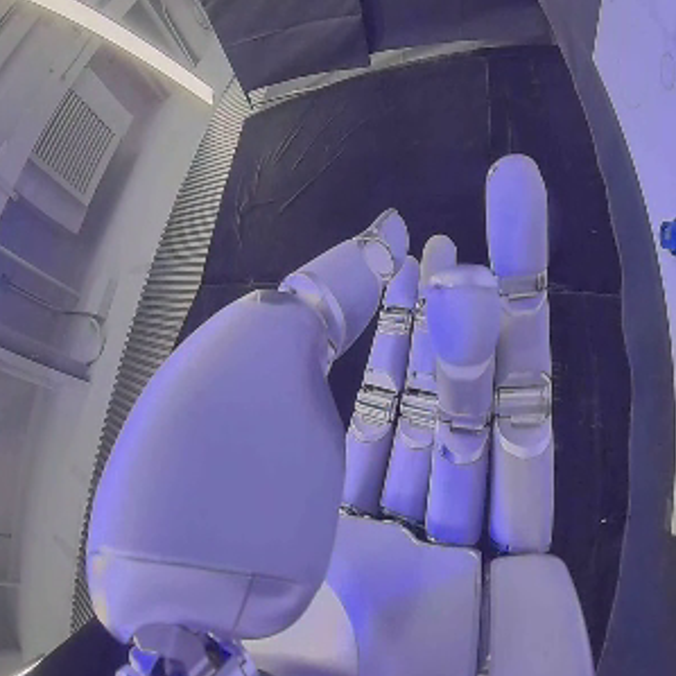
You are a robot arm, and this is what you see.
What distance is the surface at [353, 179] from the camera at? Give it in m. roughly 0.961 m
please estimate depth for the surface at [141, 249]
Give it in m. roughly 1.461 m
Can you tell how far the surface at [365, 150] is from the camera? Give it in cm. roughly 97.4 cm
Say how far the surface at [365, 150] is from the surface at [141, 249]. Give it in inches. roughly 50.3 in
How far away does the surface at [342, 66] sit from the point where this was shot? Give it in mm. roughly 1082 mm
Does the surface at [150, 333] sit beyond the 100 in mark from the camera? no
